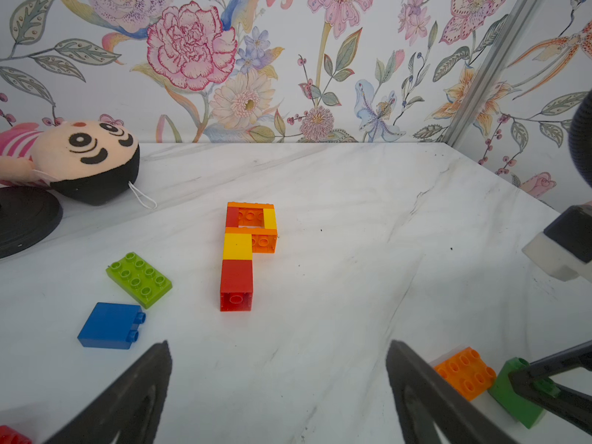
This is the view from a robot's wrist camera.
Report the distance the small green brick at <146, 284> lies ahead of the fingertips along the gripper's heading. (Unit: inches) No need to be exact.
5 in
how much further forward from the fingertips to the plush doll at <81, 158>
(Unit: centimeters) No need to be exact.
22 cm
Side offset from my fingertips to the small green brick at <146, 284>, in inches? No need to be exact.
5 in left
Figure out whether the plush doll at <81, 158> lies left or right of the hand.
left
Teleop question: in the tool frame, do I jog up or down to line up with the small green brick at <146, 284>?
down
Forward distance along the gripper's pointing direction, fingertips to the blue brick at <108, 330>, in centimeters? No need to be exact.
9 cm
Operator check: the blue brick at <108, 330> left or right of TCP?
left
